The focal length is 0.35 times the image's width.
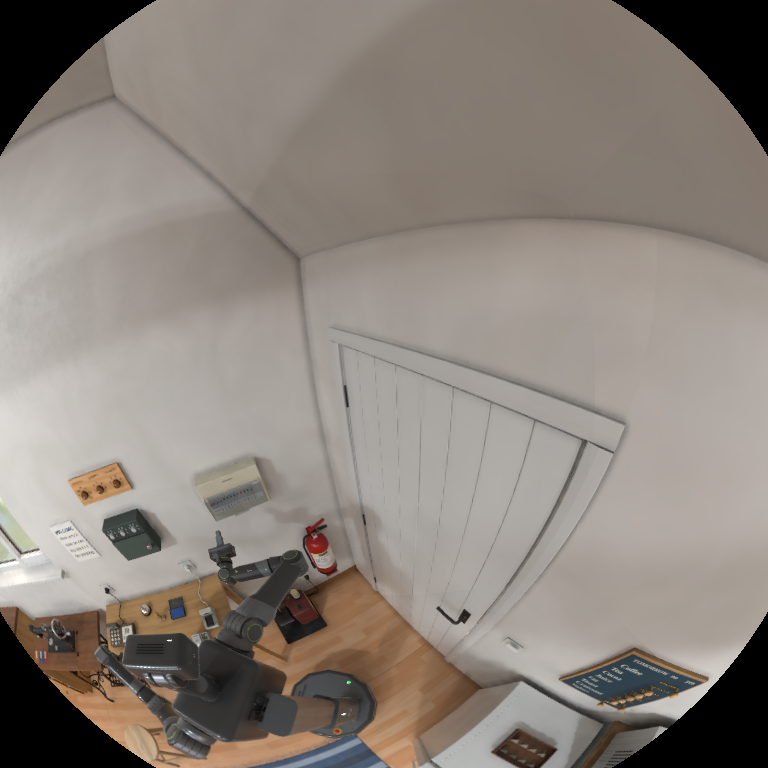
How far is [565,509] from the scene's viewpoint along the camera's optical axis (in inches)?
15.05

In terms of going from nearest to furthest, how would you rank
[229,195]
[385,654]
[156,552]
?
[229,195] < [156,552] < [385,654]

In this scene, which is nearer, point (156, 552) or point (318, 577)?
point (156, 552)

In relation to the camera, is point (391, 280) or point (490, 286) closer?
point (490, 286)

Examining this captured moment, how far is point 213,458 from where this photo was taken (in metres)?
1.021

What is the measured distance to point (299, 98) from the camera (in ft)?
0.878

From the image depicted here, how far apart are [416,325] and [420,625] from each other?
1.863 metres

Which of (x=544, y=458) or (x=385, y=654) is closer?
(x=544, y=458)

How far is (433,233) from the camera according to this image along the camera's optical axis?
0.471m

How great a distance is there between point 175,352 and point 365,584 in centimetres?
213.4

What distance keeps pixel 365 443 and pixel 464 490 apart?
47.1 cm

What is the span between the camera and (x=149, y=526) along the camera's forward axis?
829mm

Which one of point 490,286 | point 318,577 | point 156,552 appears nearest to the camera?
point 490,286

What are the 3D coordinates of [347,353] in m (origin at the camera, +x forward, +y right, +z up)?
(0.911, -0.125, 0.104)

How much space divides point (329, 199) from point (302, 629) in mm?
2496

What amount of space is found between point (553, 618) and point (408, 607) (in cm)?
121.4

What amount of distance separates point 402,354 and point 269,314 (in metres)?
0.672

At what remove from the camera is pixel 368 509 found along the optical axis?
47.76 inches

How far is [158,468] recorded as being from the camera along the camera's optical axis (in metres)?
0.853

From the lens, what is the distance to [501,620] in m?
0.604

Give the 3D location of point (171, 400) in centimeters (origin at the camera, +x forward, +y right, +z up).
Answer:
(84.6, -85.5, -6.6)

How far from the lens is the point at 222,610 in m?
0.907

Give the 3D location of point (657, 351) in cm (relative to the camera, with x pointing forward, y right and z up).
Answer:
(22.1, 36.0, 4.3)
